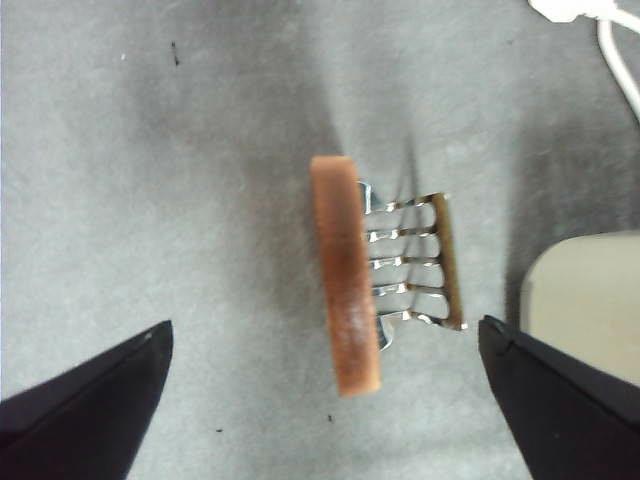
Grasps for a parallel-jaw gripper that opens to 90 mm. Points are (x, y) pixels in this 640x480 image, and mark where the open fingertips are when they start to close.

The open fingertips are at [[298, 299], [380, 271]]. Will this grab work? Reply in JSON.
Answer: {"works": true}

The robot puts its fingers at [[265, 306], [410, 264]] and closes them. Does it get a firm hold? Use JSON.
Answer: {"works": true}

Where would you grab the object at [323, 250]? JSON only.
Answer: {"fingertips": [[292, 281], [382, 269]]}

